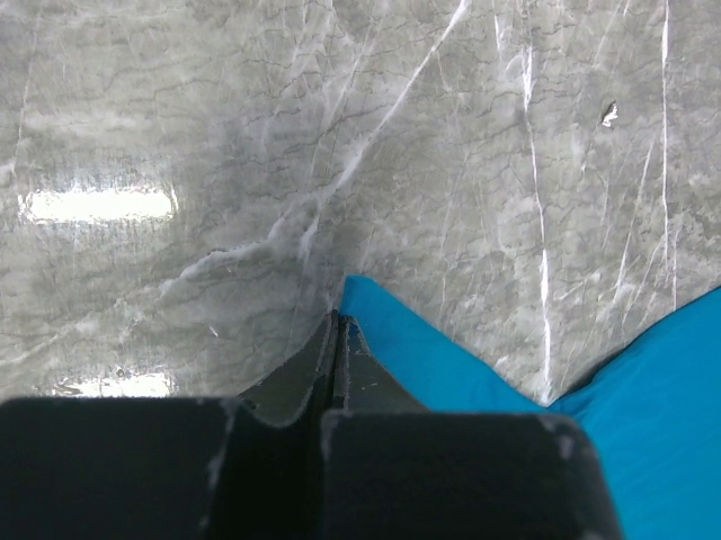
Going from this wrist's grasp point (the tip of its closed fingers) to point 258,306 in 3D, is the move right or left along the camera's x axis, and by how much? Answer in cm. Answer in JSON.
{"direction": "left", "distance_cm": 4.1}

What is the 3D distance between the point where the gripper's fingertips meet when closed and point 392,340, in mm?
86

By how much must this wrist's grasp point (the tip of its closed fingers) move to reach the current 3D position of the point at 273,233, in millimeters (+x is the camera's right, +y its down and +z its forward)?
(-33, -36, 54)

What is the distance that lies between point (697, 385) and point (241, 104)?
0.359 metres

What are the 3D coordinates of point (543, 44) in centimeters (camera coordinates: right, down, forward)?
(9.8, -12.1, 23.1)

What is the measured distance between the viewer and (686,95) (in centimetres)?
27.0

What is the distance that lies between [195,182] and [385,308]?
4.28 inches

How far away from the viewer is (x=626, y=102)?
0.256 m

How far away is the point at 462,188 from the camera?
231 millimetres

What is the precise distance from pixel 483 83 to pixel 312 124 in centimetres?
9.3

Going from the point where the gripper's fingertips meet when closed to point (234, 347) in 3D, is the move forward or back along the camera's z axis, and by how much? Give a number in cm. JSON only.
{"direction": "forward", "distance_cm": 5.7}

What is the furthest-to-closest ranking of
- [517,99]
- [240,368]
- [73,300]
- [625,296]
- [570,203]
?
[625,296] → [570,203] → [517,99] → [240,368] → [73,300]

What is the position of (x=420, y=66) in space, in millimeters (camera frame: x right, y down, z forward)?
(30, -100, 212)

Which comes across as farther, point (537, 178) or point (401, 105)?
point (537, 178)

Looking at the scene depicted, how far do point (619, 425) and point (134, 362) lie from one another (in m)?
0.299

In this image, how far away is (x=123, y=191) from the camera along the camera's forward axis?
7.09 inches

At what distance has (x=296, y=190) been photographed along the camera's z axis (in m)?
0.203

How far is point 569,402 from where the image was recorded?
0.276 meters

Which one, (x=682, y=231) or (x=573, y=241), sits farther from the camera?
(x=682, y=231)

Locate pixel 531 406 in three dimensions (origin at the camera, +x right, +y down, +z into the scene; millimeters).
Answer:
(105, 82, 268)

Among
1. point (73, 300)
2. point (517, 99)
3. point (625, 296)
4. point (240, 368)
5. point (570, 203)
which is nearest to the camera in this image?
point (73, 300)

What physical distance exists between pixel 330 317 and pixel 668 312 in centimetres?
27.1

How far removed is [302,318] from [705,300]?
0.945ft

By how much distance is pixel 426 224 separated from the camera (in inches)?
8.96

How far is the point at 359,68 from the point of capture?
202mm

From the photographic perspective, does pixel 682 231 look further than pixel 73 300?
Yes

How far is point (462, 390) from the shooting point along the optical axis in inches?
9.73
